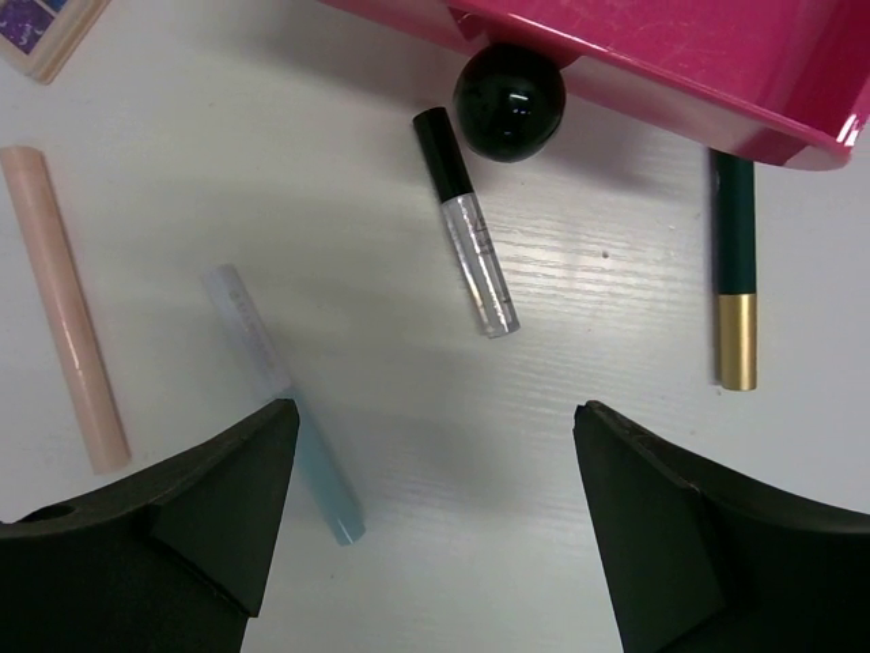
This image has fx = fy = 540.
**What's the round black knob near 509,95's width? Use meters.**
approx. 0.029m

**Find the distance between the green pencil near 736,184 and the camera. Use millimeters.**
approx. 206mm

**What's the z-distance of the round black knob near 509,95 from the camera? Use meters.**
approx. 0.135m

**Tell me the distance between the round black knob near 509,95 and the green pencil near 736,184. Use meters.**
approx. 0.120m

